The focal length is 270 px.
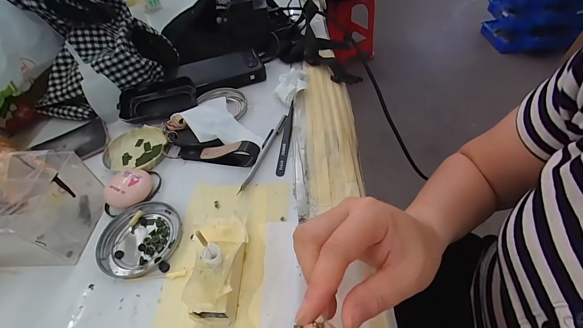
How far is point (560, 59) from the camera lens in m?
1.382

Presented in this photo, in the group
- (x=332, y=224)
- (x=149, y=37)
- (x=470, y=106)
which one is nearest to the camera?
(x=332, y=224)

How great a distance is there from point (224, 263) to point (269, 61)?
0.358 m

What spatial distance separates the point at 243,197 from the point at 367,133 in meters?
1.216

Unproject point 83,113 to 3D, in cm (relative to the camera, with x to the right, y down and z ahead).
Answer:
(-30.9, -7.4, 40.4)

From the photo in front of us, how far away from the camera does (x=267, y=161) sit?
0.330 metres

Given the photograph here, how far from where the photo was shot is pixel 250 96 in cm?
42.5

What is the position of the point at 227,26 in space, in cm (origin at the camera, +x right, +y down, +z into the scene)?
(-12.1, -25.9, 51.3)

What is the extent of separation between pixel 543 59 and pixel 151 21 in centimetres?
179.2

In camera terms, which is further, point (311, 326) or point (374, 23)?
point (374, 23)

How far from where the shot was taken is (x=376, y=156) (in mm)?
1363

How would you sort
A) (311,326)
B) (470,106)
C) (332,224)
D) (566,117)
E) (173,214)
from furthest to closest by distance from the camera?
1. (470,106)
2. (173,214)
3. (566,117)
4. (332,224)
5. (311,326)

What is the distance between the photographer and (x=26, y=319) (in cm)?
23.7

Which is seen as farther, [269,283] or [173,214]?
[173,214]

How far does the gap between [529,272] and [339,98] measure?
0.294 meters

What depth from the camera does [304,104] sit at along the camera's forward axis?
0.402 m

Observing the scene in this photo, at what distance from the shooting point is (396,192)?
123.3 centimetres

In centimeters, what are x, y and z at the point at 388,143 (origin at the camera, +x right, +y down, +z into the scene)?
(49.2, -10.3, 138.6)

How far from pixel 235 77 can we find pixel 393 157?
108.8 centimetres

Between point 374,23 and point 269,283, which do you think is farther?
point 374,23

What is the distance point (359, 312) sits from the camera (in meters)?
0.150

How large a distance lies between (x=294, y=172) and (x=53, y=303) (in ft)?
0.840

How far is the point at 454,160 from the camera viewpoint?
359 millimetres
